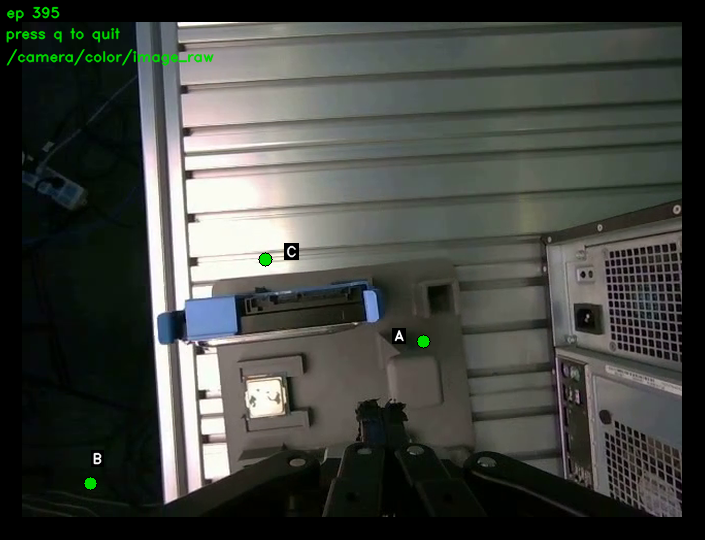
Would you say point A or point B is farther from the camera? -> Point B.
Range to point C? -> Roughly 36.8 cm.
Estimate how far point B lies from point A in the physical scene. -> Roughly 123.5 cm.
